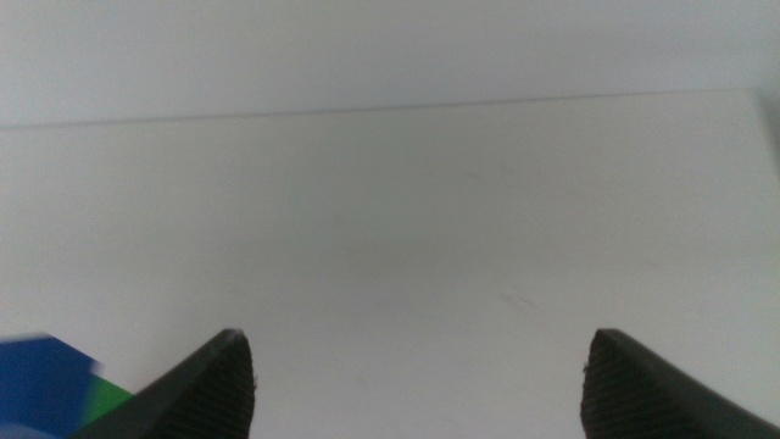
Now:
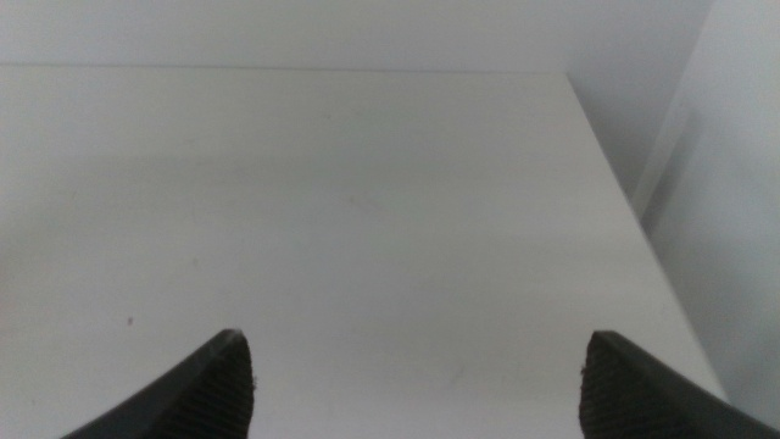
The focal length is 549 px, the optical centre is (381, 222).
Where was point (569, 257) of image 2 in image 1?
[755, 397]
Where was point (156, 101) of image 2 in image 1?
[293, 165]
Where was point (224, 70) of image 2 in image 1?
[353, 111]
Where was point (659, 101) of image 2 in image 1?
out of view
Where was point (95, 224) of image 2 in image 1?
[267, 342]
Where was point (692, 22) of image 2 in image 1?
out of view
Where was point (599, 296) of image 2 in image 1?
out of view
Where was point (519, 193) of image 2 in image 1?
[696, 296]
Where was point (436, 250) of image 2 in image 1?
hidden
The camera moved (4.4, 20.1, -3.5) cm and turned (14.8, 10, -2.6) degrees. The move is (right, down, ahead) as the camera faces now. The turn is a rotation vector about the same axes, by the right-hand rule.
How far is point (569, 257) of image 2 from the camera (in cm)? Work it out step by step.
Match in image 1: (755, 397)
Lens distortion: small
Corrected for the turn = (755, 397) rotated by (-14.8, -10, 2.6) degrees = (652, 559)
Shift in y = 559 − 257 = 302 px
Pixels from centre = 559 − 222 = 337 px
Depth = (focal length × move down − pixels from centre × move ahead) ÷ shift = (549 × 20.1 − 337 × (-3.5)) ÷ 302 = (11034.9 − (-1179.5)) ÷ 302 = 12214.4 ÷ 302 = 40.4 cm
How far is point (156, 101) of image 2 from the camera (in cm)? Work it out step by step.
Match in image 1: (293, 165)
Lens distortion: small
Corrected for the turn = (293, 165) rotated by (-14.8, -10, 2.6) degrees = (189, 302)
Shift in y = 302 − 101 = 201 px
Pixels from centre = 302 − 222 = 80 px
Depth = (focal length × move down − pixels from centre × move ahead) ÷ shift = (549 × 20.1 − 80 × (-3.5)) ÷ 201 = (11034.9 − (-280)) ÷ 201 = 11314.9 ÷ 201 = 56.3 cm
